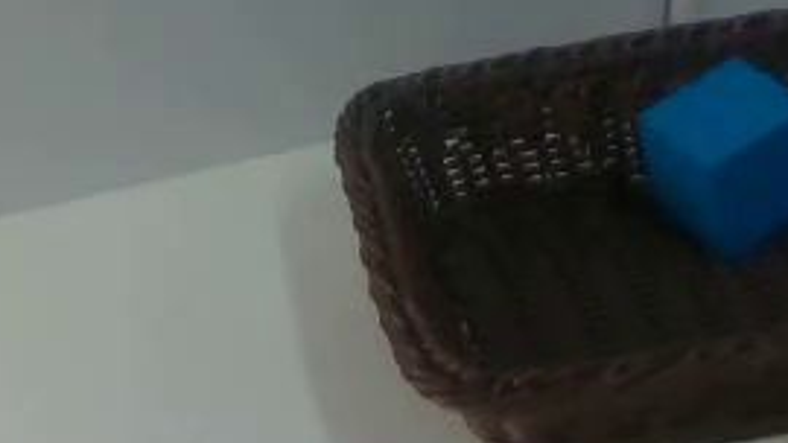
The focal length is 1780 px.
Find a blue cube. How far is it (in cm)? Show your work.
Location: (731, 150)
Edge pixels: (690, 82), (783, 227)
Size in pixels = √((783 - 690)² + (227 - 82)²) = 172 px
Real size ≈ 6.8 cm
Depth = focal length × real size / size in pixels = 1780 × 6.8 / 172 = 70.4 cm
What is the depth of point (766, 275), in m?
0.703
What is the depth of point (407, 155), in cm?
72.9
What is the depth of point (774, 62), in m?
0.743
